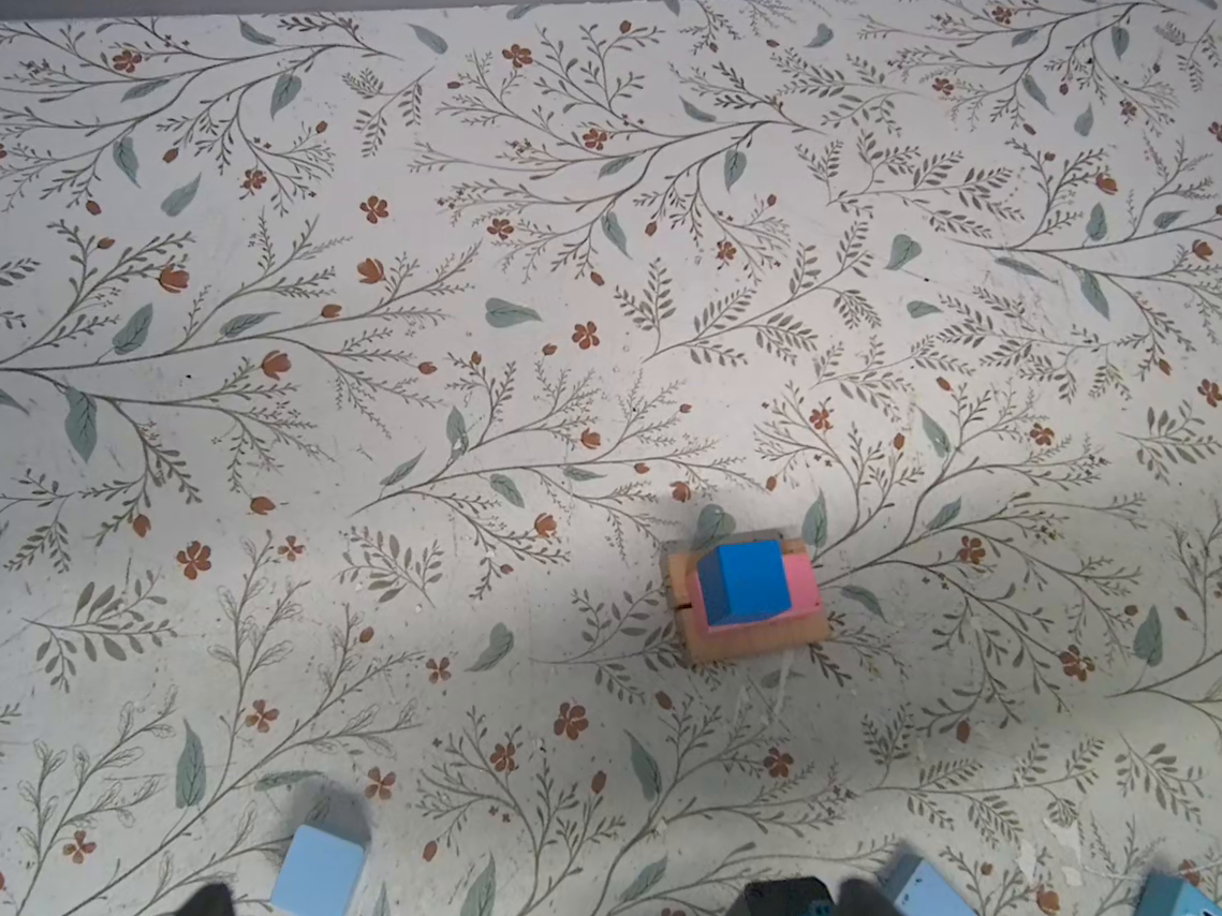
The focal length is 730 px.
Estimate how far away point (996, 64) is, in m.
0.521
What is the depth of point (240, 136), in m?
0.430
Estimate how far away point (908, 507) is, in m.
0.408
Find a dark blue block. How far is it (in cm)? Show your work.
Position in the image: (742, 579)
Opposite edges: (738, 544), (749, 622)
Size in pixels = √((749 − 738)² + (622 − 544)²) = 79 px
Real size ≈ 3.3 cm
Distance = focal length × real size ÷ size in pixels = 730 × 3.3 ÷ 79 = 30.5 cm
